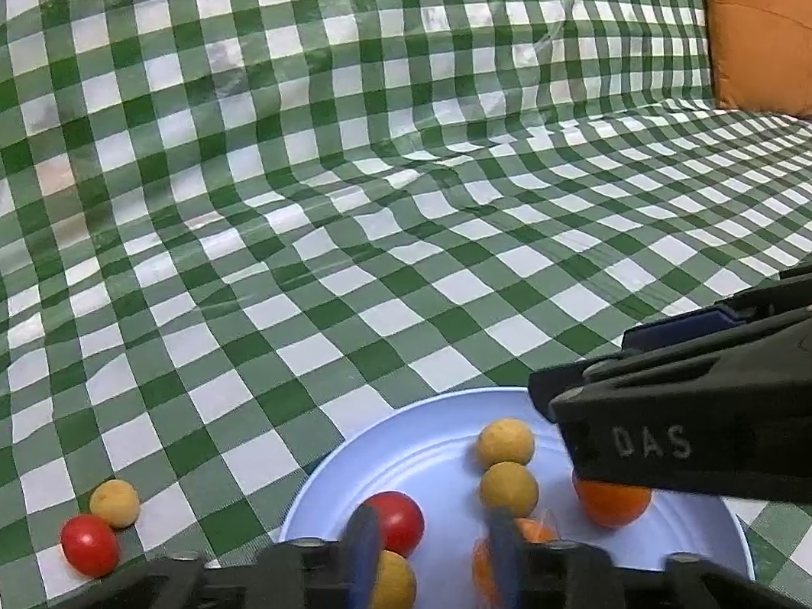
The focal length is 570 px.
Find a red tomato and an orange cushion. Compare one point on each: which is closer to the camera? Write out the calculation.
Red tomato: at (400, 517), depth ≈ 23.4 cm
Orange cushion: at (771, 17), depth ≈ 79.1 cm
Comparison: 23.4 < 79.1
Closer: red tomato
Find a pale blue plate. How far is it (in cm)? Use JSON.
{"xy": [331, 483], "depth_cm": 25.3}
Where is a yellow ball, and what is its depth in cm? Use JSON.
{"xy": [115, 502], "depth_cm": 24.8}
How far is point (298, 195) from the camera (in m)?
0.506
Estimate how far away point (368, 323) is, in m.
0.370
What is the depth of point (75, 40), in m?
0.352
